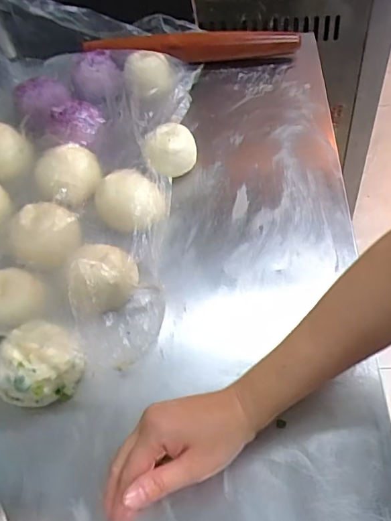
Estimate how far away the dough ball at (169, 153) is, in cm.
57.3
